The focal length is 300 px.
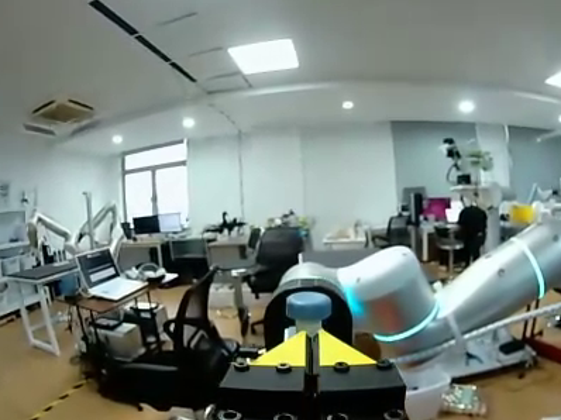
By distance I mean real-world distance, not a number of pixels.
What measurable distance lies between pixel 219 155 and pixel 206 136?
17.85 inches

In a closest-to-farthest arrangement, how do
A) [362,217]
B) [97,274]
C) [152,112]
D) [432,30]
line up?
[97,274] → [432,30] → [152,112] → [362,217]

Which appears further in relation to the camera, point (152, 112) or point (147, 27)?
point (152, 112)

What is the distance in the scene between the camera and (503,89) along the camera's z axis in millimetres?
2884

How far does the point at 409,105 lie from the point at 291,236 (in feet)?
8.893

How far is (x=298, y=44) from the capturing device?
96.43 inches

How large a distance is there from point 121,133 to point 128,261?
2261 mm

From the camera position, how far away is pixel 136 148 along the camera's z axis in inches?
210.22

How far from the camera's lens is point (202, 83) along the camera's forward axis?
3175 millimetres

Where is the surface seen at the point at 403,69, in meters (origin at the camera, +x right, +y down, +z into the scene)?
(1.346, -1.605, 2.905)

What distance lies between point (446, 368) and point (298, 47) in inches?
112.91

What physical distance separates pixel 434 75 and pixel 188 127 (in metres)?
3.645

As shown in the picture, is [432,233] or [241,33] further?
[432,233]

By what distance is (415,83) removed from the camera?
310.7 cm

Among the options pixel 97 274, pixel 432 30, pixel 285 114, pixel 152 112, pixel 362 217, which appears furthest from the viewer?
pixel 362 217

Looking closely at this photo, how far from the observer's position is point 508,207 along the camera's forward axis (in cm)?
408.5

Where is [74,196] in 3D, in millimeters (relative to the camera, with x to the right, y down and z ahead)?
(-3716, -278, 4435)

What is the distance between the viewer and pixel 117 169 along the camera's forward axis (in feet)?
18.412

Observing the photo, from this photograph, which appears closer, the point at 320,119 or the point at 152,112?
the point at 152,112

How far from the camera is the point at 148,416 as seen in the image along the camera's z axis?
1.371 metres

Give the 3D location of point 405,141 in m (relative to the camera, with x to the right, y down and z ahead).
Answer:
(2.135, -1.208, 4.779)

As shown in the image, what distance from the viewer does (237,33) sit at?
2183mm

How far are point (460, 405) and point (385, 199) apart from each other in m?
3.953
